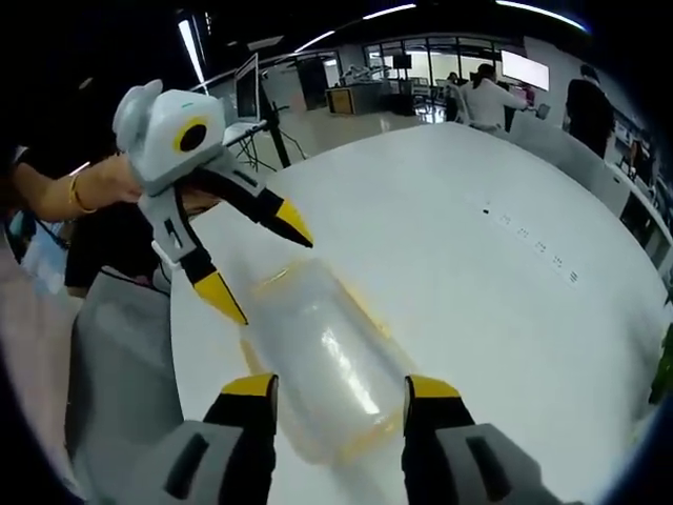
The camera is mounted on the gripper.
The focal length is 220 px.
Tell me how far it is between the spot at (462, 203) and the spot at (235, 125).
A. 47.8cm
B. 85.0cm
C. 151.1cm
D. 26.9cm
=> B
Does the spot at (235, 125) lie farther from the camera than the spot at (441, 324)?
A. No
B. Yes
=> B
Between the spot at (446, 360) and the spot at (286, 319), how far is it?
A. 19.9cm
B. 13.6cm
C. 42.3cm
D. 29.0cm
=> A
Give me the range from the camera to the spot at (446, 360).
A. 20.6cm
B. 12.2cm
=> A
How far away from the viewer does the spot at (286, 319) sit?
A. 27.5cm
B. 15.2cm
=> A
